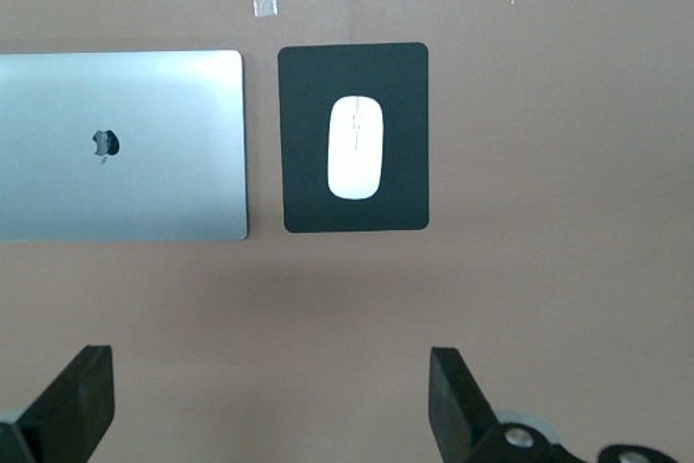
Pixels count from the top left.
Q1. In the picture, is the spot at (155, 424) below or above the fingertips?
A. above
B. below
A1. B. below

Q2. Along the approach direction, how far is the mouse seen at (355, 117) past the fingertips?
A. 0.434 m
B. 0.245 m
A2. A. 0.434 m

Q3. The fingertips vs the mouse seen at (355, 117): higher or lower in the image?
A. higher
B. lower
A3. B. lower

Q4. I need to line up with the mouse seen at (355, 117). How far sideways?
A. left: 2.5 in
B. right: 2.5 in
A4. B. right: 2.5 in

